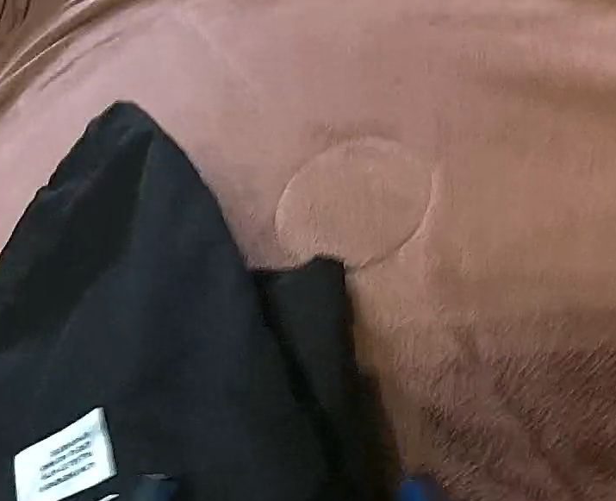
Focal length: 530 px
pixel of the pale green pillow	Not in this picture
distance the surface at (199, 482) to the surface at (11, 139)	0.38 m
